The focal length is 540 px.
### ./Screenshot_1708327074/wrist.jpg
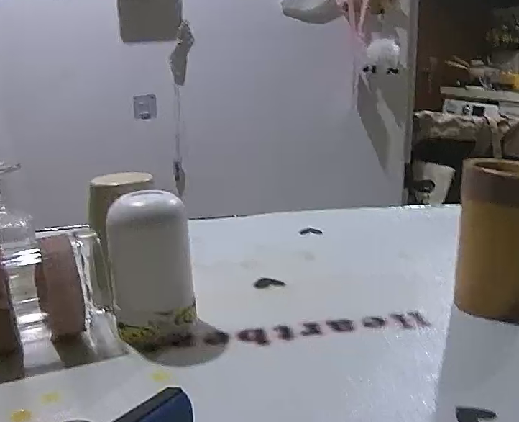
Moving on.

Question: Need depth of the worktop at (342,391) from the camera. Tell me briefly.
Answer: Approximately 0.311 meters.

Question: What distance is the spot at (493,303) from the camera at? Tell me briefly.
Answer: 0.397 meters or so.

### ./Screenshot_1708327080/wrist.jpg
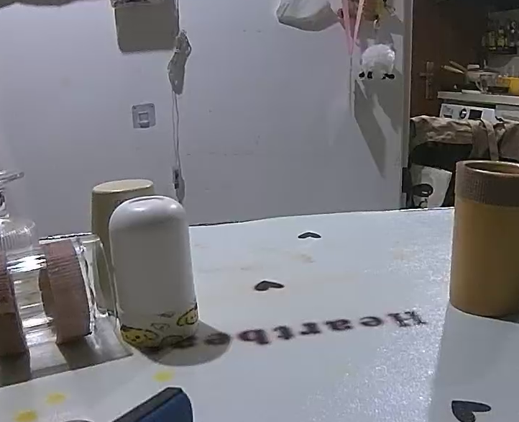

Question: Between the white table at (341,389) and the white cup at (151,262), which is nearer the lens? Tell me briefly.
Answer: The white table is in front.

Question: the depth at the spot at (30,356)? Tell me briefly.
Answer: Its depth is about 0.380 meters.

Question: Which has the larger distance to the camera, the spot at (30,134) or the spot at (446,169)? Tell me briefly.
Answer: That would be the spot at (446,169).

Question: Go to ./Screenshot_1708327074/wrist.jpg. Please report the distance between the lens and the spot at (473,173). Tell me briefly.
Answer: Close to 0.385 meters.

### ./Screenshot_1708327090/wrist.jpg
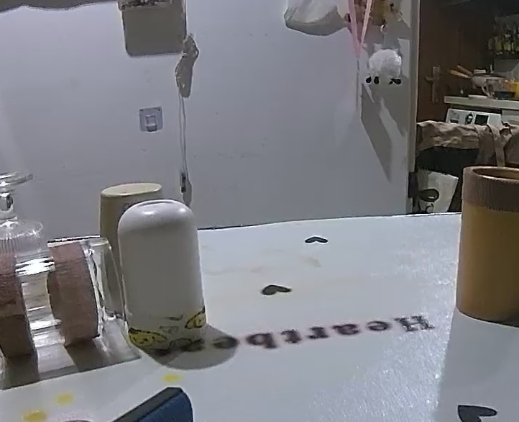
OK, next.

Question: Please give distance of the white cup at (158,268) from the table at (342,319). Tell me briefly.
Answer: 0.156 meters or so.

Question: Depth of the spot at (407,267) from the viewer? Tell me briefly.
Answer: Its depth is about 0.546 meters.

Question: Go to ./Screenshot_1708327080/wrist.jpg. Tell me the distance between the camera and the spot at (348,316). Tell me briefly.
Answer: The camera is 0.426 meters from the spot at (348,316).

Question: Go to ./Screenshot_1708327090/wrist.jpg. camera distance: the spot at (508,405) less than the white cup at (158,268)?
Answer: yes

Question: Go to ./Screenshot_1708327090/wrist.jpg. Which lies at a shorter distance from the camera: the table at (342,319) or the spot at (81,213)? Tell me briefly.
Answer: The table at (342,319), I think.

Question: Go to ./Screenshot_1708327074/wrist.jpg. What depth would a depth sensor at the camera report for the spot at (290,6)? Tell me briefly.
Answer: 1.244 meters from the camera.

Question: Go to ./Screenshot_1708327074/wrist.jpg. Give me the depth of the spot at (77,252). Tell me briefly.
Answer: It's roughly 0.371 meters from the lens.

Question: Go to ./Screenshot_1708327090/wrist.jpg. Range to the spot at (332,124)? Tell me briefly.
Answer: Its depth is about 1.338 meters.

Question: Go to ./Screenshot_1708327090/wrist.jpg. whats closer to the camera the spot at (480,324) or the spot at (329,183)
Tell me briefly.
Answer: The spot at (480,324), it seems.

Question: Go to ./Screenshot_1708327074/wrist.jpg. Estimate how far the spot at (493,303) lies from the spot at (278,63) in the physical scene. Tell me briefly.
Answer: I'd say 0.994 meters.

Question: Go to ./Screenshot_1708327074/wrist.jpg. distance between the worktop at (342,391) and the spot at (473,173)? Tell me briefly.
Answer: Just about 0.194 meters.

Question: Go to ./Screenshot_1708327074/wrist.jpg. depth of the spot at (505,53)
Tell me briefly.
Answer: That's 3.255 meters.

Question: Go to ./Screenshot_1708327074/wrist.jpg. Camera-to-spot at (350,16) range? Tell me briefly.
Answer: Looks like 1.260 meters.

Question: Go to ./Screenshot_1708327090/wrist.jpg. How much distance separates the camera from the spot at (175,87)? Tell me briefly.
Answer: I'd say 1.278 meters.

